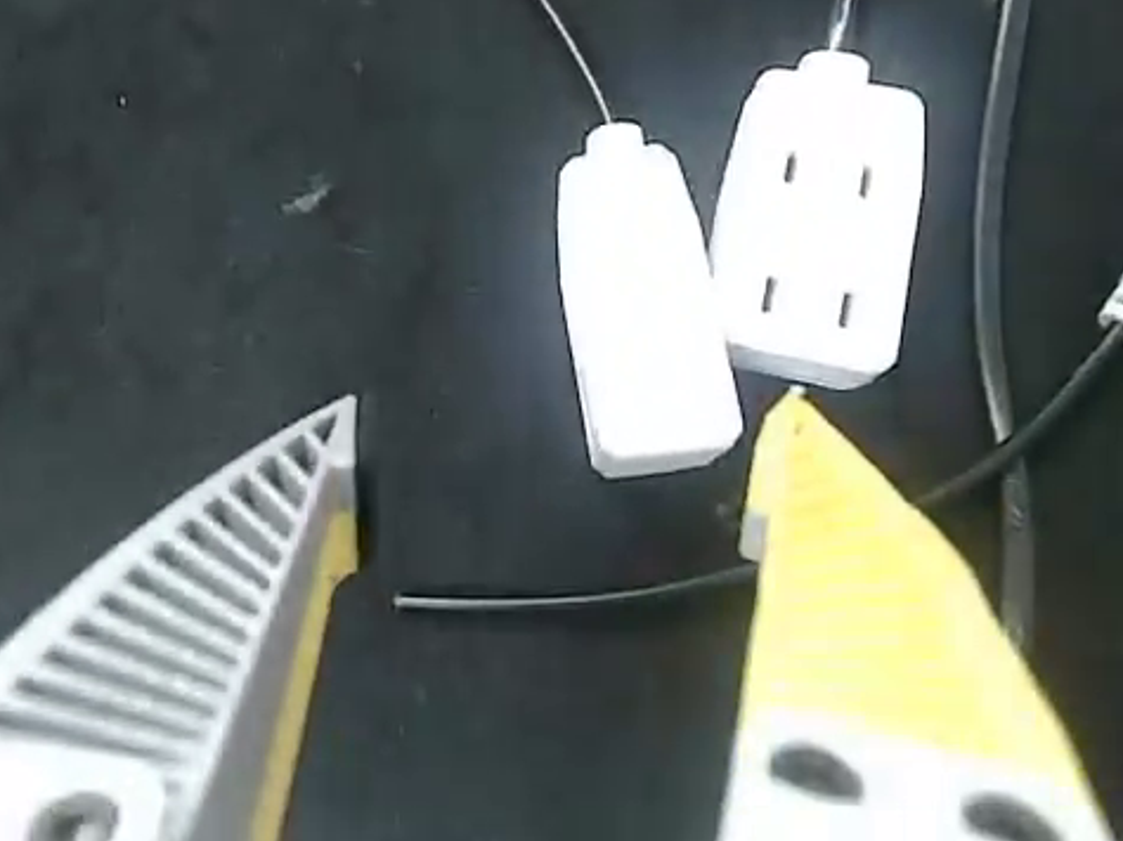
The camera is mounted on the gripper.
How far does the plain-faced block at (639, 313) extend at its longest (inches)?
About 2.1 inches.
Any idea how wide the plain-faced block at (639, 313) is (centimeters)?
Looks like 2.2 centimeters.
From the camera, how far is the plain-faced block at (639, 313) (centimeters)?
Roughly 15.5 centimeters.
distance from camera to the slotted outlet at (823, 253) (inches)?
Its depth is about 6.4 inches.
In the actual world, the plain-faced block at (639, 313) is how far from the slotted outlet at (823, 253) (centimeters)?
About 3.2 centimeters apart.
